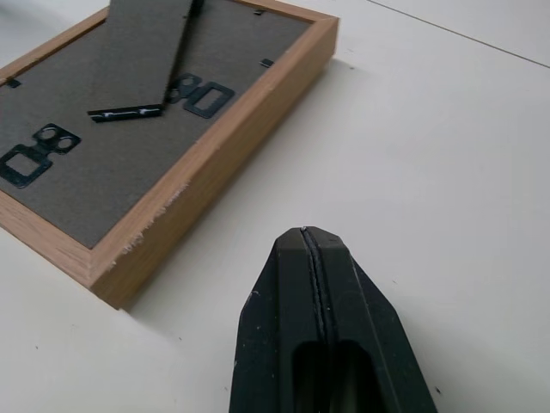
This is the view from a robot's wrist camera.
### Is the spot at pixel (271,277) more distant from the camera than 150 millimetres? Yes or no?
No

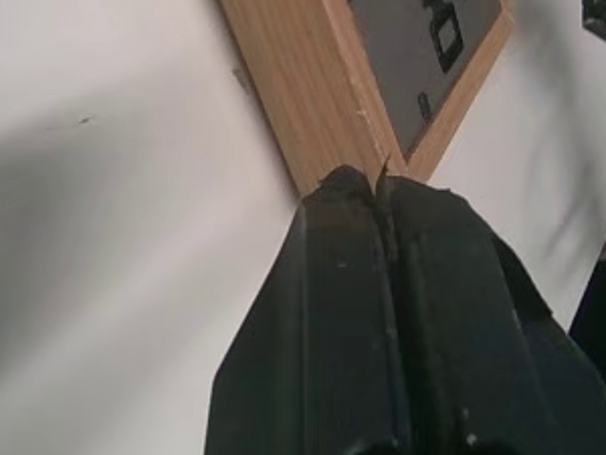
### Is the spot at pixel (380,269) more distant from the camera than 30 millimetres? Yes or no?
Yes

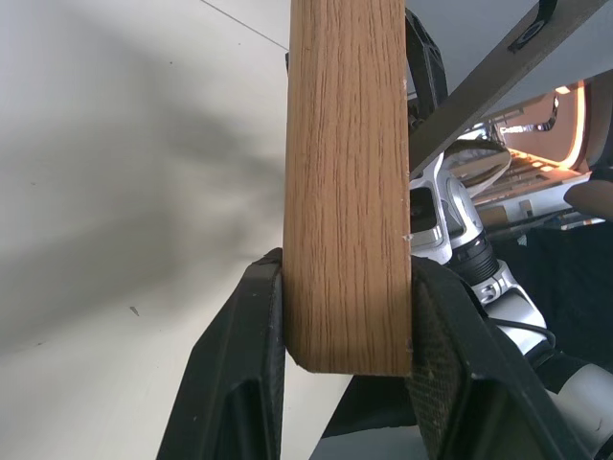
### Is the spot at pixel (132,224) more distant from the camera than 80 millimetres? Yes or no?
Yes

